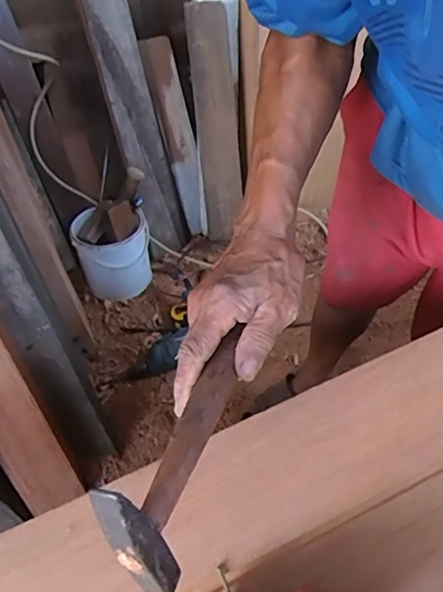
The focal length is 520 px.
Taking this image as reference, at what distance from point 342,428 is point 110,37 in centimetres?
107.5

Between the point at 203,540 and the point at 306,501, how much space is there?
9.0 centimetres

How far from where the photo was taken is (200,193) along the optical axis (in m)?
1.48

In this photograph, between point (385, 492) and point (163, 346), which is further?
point (163, 346)

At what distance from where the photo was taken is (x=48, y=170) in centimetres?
137.6

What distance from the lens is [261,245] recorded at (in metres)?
0.40

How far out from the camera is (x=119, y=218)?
4.154 feet

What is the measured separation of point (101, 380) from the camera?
47.59 inches

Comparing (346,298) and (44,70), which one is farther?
(44,70)

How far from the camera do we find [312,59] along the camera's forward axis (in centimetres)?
42.5

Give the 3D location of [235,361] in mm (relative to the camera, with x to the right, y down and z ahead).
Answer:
(11, 48, 385)

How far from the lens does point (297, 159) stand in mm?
431

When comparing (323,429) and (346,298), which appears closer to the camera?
(323,429)

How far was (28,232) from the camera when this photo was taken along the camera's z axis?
1.12m

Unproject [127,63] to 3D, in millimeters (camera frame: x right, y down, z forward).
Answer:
(-220, -551, 1225)

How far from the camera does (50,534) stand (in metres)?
0.43

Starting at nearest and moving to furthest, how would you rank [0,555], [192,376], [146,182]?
[192,376], [0,555], [146,182]

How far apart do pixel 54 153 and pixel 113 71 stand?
293 millimetres

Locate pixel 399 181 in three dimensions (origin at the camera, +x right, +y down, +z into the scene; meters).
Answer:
(0.207, -0.134, 0.594)

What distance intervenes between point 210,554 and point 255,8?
45.0 centimetres

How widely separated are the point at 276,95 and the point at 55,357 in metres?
0.67

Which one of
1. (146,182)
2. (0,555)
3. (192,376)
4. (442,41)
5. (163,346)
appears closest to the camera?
(442,41)

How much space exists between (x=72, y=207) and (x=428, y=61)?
127.7cm
